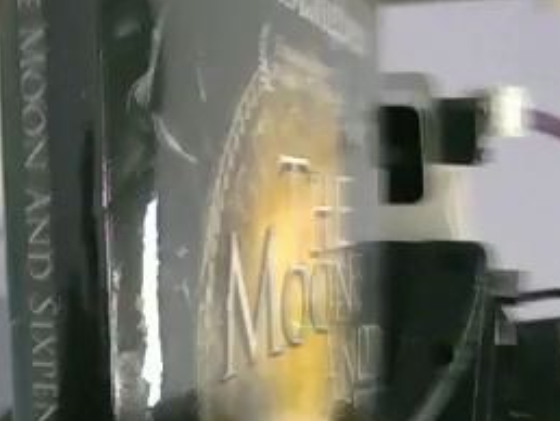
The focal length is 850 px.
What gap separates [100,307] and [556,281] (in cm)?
77.9

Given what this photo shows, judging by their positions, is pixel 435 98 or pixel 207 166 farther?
pixel 435 98

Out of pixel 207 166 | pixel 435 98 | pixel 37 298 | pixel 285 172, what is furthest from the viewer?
pixel 435 98

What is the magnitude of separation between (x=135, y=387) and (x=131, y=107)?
0.037 m

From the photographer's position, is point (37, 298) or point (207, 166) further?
point (207, 166)

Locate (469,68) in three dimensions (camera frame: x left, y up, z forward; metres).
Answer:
(-0.174, 0.130, 0.840)

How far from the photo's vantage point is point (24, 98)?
107 millimetres

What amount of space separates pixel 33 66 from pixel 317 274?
0.100 meters

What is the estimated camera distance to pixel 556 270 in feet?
2.722

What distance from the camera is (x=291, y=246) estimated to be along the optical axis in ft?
0.578

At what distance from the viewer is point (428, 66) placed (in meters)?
0.845

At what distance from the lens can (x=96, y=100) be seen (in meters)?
0.106

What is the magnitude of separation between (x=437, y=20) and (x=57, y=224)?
78.0cm

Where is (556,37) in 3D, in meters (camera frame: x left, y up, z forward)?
(-0.249, 0.154, 0.831)

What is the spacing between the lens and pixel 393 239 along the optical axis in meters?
0.313

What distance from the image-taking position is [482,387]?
281mm

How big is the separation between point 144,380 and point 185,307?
1.7cm

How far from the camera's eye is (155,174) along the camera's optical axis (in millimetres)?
119

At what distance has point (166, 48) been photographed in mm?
125

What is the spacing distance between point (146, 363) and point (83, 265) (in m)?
0.018

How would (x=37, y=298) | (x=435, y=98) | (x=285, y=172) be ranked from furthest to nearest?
(x=435, y=98), (x=285, y=172), (x=37, y=298)

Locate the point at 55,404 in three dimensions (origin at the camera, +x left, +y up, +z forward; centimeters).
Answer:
(2.9, -2.5, 10.4)
